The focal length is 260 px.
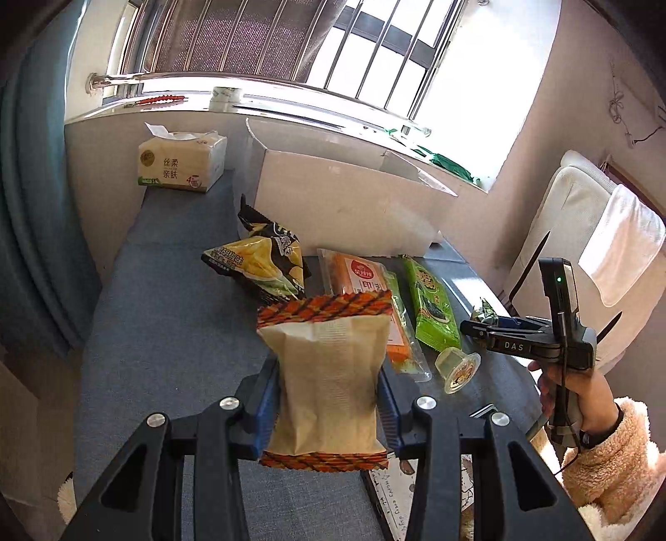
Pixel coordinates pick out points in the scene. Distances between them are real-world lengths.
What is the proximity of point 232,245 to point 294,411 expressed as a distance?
143 millimetres

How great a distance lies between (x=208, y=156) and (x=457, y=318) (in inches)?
16.54

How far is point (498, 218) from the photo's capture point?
0.783 meters

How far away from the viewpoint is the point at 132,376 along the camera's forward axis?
137 mm

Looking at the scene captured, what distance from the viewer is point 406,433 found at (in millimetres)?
69

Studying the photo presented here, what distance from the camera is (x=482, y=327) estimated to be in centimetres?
25.9

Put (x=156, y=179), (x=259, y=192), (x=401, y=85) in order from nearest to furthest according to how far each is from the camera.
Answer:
1. (x=259, y=192)
2. (x=156, y=179)
3. (x=401, y=85)

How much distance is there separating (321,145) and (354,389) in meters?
0.416

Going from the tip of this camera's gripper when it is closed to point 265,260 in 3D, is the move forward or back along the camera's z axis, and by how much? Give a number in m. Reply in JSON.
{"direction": "forward", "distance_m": 0.072}

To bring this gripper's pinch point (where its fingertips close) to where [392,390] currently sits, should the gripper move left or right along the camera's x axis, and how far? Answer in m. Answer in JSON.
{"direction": "right", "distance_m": 0.023}

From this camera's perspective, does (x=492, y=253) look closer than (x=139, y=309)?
No

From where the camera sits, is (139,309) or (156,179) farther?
(156,179)

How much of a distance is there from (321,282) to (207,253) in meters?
0.129

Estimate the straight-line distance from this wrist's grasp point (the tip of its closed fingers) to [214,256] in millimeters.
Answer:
121

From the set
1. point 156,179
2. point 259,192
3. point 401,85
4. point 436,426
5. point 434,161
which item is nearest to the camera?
point 436,426

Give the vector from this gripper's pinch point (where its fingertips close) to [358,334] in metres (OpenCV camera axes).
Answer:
(0.013, -0.016, -0.029)

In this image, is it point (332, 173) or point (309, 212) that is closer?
point (332, 173)

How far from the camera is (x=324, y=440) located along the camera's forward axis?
0.302ft

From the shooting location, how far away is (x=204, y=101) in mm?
490

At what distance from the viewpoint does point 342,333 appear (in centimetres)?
10.0

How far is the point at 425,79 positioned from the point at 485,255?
0.824 m

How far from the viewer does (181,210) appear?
0.297 m

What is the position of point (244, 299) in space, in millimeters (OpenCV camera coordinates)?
(-77, 10, 227)

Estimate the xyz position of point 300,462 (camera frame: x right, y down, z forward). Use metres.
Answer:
(-0.011, 0.072, 0.088)

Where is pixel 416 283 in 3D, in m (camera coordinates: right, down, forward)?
(0.102, -0.006, 0.283)

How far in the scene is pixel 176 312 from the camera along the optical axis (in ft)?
0.622

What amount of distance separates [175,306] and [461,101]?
1.125 metres
